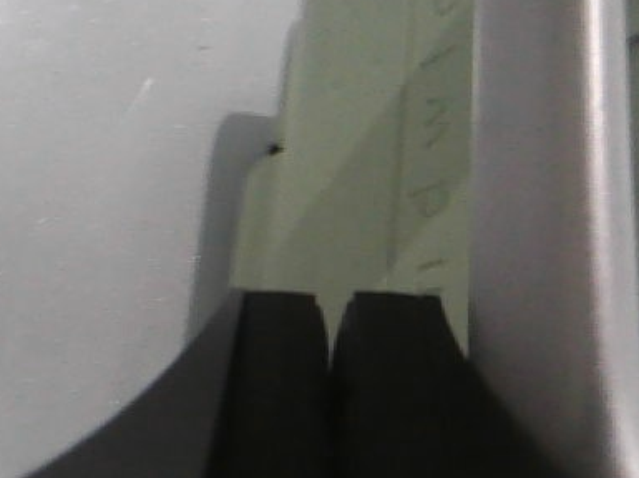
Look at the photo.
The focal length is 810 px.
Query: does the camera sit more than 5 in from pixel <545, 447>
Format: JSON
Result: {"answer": false}
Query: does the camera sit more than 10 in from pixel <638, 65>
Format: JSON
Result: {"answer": false}
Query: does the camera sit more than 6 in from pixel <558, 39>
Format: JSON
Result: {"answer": false}
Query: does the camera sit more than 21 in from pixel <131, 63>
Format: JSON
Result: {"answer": false}
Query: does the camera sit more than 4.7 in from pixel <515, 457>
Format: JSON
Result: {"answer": false}
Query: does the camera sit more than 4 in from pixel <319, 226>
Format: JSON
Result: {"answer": true}
